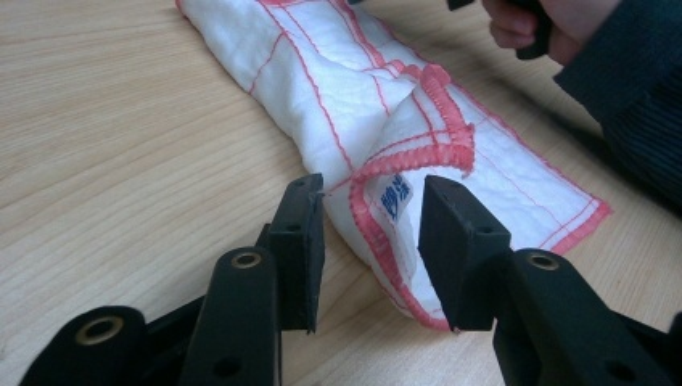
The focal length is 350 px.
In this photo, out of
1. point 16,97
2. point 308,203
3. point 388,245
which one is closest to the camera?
point 308,203

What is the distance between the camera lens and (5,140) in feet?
0.516

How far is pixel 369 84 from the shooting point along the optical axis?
205 mm

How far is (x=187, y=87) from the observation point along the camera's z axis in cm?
20.0

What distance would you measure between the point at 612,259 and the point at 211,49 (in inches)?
10.75

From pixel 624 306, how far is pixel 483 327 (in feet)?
0.531

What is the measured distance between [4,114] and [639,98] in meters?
0.347

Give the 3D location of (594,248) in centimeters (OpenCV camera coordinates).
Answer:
(14.8, 3.2, 20.3)

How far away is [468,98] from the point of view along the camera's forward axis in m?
0.254

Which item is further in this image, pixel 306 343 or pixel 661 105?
pixel 661 105

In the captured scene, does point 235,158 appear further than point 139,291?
Yes

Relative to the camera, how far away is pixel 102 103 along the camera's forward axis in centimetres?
18.0

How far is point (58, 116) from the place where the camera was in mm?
170

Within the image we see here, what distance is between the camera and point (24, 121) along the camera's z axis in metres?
0.165

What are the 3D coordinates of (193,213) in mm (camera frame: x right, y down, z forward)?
(-67, 9, 158)

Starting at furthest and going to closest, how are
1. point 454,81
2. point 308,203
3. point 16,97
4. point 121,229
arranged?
1. point 454,81
2. point 16,97
3. point 121,229
4. point 308,203

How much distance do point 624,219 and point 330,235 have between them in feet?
0.645

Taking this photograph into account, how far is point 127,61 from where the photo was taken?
20.1cm

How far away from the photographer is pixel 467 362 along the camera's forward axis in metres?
0.148

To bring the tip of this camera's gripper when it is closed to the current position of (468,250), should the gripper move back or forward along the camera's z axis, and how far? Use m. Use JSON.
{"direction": "back", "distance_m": 0.040}

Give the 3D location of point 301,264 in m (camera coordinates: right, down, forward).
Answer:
(-0.009, 0.015, 0.076)

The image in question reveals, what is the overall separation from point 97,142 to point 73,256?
60mm

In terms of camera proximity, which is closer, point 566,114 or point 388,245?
point 388,245

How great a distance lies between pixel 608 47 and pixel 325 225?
7.85 inches

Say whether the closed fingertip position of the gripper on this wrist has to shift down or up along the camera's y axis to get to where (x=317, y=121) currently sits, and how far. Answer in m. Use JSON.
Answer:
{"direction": "up", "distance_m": 0.044}

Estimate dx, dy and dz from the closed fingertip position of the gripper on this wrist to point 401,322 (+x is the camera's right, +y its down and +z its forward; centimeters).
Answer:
(1.7, 4.9, 3.9)

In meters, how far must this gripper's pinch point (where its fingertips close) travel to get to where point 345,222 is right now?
0.043
